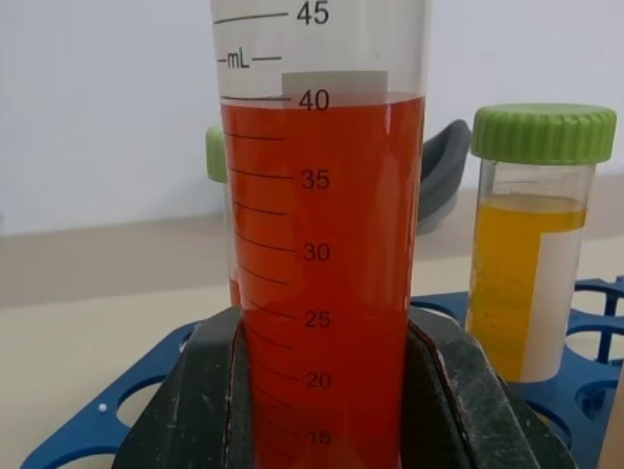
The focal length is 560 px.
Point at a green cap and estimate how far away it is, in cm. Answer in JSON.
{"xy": [518, 132], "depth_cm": 14.0}
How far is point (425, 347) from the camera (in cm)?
7.6
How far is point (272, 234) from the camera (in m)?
0.073
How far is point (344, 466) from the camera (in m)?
0.084
